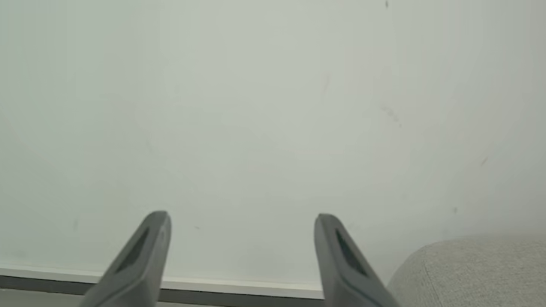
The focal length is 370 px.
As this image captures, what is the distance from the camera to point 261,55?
609 millimetres

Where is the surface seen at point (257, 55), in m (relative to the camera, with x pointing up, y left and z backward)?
(0.155, 0.029, -0.609)

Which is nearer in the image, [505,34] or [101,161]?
[505,34]

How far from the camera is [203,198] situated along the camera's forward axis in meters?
0.700

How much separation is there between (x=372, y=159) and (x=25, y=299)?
85.4 cm

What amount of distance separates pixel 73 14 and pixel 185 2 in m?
0.196

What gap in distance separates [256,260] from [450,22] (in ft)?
1.728

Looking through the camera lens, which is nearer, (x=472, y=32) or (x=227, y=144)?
(x=472, y=32)

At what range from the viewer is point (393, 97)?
61.0 cm

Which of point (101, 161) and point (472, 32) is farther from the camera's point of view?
point (101, 161)

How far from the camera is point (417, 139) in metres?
0.627

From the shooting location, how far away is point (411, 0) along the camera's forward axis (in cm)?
56.6

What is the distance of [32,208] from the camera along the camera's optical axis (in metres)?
0.748

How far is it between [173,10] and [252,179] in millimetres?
309

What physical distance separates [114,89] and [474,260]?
1.980 feet

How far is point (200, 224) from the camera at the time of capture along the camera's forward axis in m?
0.720

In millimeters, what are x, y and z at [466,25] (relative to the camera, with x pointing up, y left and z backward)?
(182, -275, -569)

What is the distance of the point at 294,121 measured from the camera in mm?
637

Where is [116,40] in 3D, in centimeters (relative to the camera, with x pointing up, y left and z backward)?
(19.0, 26.5, -62.2)

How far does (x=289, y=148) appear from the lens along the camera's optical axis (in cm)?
65.3
